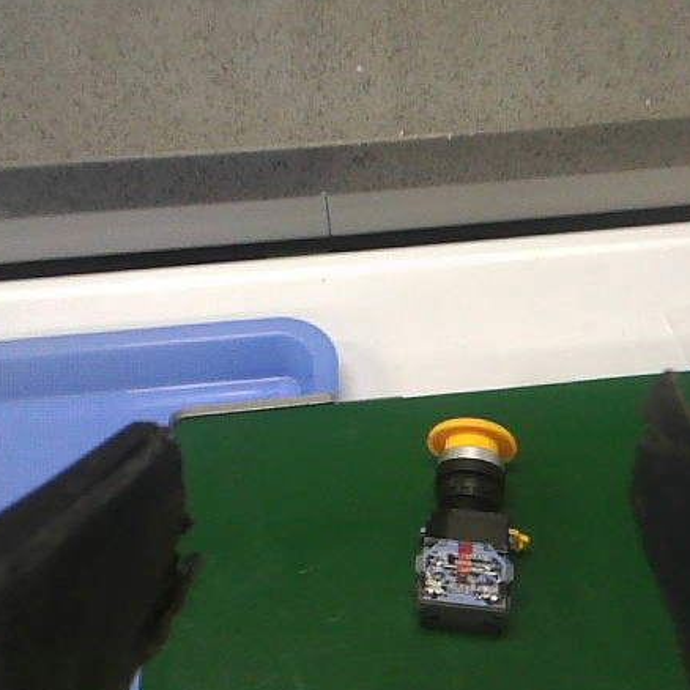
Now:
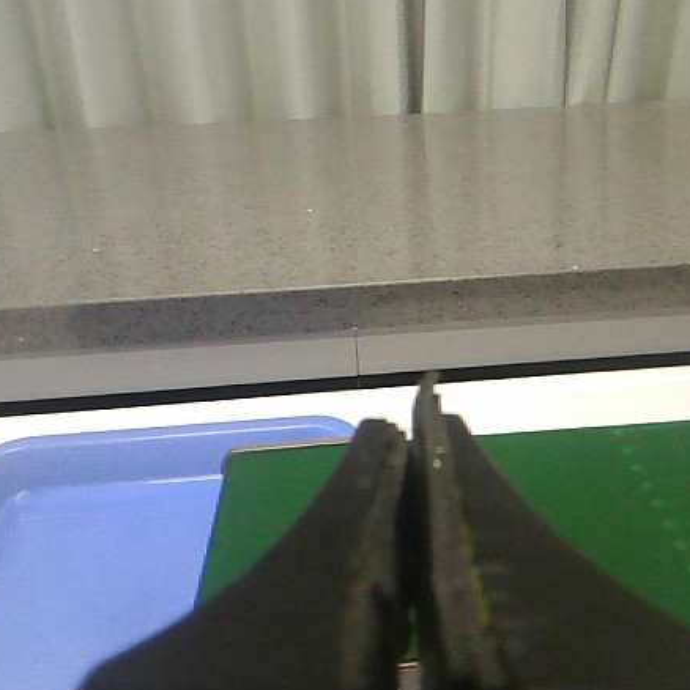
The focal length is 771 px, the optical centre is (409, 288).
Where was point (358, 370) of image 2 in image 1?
[329, 233]
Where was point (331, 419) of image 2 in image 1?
[303, 325]
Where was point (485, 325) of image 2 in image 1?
[484, 184]
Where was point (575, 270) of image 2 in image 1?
[602, 122]
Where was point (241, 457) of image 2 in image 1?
[192, 423]
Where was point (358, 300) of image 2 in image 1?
[326, 161]
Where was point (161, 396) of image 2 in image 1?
[97, 263]
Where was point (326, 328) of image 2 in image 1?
[289, 192]
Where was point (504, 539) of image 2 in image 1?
on the gripper
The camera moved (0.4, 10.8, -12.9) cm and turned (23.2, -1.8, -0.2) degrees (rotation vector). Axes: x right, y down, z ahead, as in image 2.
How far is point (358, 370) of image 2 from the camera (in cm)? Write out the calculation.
In image 1: (329, 233)
Lens distortion: small
Without the rotation = (329, 233) rotated by (-23.2, 1.8, 0.2) degrees = (350, 555)
Disparity in y = 555 - 370 = 185 px
Pixels from centre = 555 - 288 = 267 px
Depth = (focal length × move down - pixels from centre × move ahead) / disparity = (771 × 10.8 - 267 × (-12.9)) / 185 = (8326.8 - (-3444.3)) / 185 = 11771.1 / 185 = 63.6 cm
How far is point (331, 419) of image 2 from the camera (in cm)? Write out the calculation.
In image 1: (303, 325)
Lens distortion: small
Without the rotation = (303, 325) rotated by (-23.2, 1.8, 0.2) degrees = (317, 662)
Disparity in y = 662 - 419 = 243 px
Pixels from centre = 662 - 288 = 374 px
Depth = (focal length × move down - pixels from centre × move ahead) / disparity = (771 × 10.8 - 374 × (-12.9)) / 243 = (8326.8 - (-4824.6)) / 243 = 13151.4 / 243 = 54.1 cm
